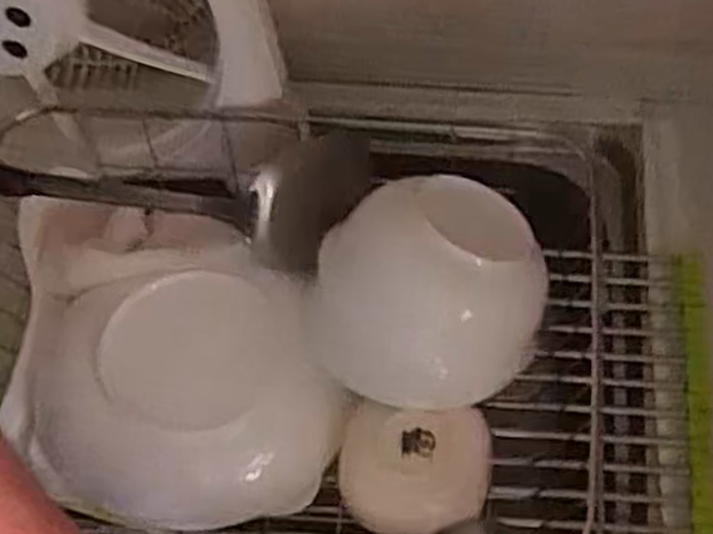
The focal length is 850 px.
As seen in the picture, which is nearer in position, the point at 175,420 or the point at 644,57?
the point at 175,420

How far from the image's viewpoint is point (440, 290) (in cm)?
50.5

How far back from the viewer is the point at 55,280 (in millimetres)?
580

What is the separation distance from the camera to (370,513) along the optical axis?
50.6 centimetres

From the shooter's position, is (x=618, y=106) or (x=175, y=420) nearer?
(x=175, y=420)

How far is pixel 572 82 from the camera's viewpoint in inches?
28.03

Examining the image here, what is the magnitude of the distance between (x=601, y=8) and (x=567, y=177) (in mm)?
136

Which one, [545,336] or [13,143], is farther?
[13,143]

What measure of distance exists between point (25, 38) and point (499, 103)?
0.364m

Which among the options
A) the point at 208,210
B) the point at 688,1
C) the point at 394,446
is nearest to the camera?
the point at 394,446

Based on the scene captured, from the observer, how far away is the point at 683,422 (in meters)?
0.540

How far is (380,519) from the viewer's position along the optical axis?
505 millimetres

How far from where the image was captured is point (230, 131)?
0.593 metres

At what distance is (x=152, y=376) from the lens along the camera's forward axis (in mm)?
535

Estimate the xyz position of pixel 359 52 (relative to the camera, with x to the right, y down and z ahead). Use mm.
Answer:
(4, -171, 706)

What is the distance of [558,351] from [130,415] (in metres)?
0.280

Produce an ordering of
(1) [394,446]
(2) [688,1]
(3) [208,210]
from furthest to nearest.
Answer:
(2) [688,1]
(3) [208,210]
(1) [394,446]

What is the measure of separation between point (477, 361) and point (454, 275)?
5.5 centimetres

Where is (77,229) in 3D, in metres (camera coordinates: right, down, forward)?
(-0.178, -0.022, 0.579)

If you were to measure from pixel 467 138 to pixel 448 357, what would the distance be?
25.7 centimetres

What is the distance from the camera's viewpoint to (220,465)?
52.8 centimetres

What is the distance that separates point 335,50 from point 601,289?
0.289m

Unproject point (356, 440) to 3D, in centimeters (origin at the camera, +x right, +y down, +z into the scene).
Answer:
(0.0, 10.5, 50.9)
